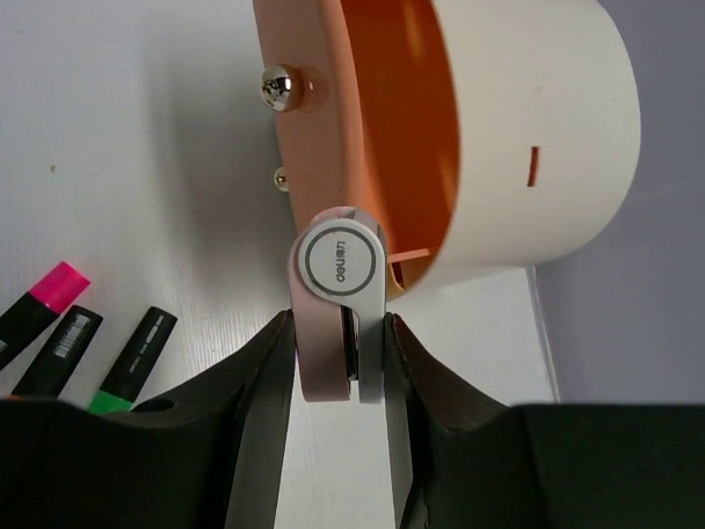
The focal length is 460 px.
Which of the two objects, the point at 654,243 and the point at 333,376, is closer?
the point at 333,376

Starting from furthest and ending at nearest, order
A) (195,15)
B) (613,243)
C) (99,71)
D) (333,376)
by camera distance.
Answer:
(613,243) → (195,15) → (99,71) → (333,376)

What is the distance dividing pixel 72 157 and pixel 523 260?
0.362m

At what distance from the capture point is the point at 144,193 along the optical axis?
0.389 m

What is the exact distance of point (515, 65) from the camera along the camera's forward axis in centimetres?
24.1

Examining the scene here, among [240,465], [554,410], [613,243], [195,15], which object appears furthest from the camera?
[613,243]

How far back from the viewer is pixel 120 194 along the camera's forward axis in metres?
0.380

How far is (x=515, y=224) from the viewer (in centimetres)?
27.0

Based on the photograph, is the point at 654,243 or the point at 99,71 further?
the point at 654,243

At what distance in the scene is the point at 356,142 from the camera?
0.196m

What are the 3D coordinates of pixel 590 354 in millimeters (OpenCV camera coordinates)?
(282, 106, 527)

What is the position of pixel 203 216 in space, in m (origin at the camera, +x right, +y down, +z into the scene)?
(-0.133, -0.043, 0.408)

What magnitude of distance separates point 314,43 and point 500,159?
0.358 feet

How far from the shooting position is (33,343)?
33.6 cm

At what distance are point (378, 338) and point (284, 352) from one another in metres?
0.032

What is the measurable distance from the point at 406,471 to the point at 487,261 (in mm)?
222

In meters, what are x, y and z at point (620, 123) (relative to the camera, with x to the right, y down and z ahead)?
(0.170, -0.089, 0.284)

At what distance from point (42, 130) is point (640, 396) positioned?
622 mm

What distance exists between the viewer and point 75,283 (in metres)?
0.345

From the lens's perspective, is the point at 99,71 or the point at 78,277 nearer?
the point at 78,277

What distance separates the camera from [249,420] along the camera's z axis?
0.085m

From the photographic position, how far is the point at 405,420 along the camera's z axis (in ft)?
0.284
